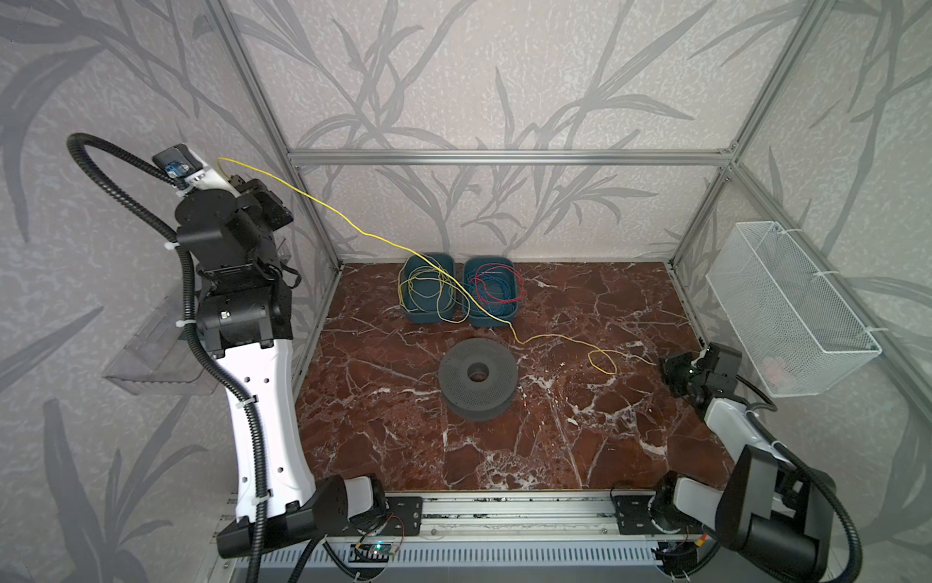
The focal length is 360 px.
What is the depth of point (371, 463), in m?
0.827
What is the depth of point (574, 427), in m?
0.882
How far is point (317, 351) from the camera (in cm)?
101.3
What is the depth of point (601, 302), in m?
1.126
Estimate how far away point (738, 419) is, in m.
0.550
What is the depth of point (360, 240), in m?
1.208
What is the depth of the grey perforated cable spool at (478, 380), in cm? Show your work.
Opposite edges: (440, 380), (517, 380)
True span ≈ 19.1 cm
Span in the image = 517 - 440 = 77 px
Distance = focal length * true span / span in the image = 360 * 19.1 / 77 = 89.3 cm
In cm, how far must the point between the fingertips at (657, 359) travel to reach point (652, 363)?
2.2
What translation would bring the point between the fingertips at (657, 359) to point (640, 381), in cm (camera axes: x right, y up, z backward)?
-1.9, -6.9, -5.7
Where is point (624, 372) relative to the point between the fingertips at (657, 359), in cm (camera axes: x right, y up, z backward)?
-5.6, -4.9, -7.0
